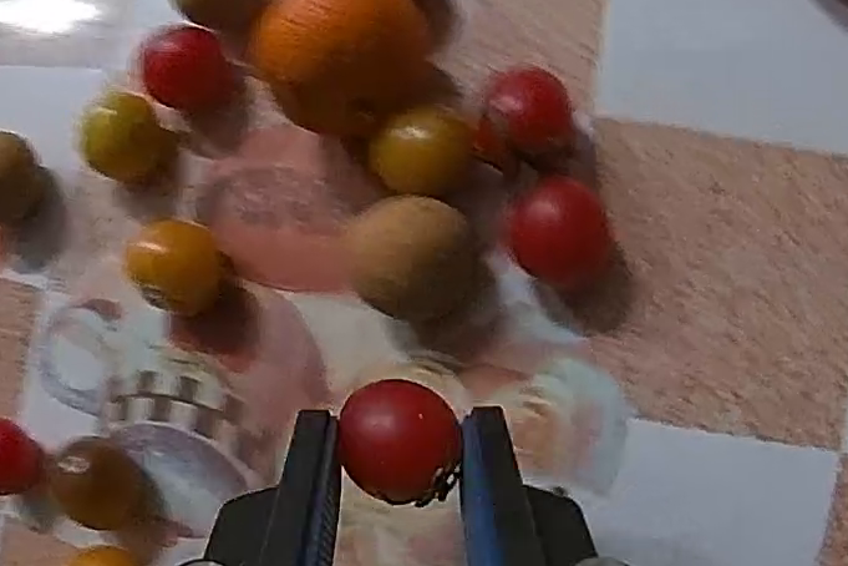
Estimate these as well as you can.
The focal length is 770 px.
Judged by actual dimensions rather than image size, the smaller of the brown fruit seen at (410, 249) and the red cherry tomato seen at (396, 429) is the red cherry tomato.
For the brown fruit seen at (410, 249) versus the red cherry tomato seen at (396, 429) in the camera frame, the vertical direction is up.
